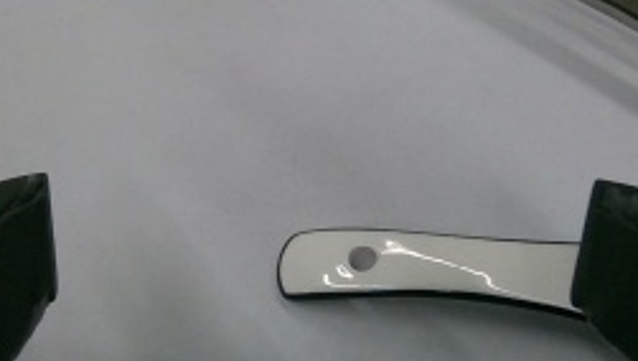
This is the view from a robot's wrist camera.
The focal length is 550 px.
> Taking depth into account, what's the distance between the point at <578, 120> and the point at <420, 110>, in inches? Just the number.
1.7
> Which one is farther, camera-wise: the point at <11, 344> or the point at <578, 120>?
point at <578, 120>
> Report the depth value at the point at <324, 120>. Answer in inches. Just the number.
6.2
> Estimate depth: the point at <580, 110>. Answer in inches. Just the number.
6.3
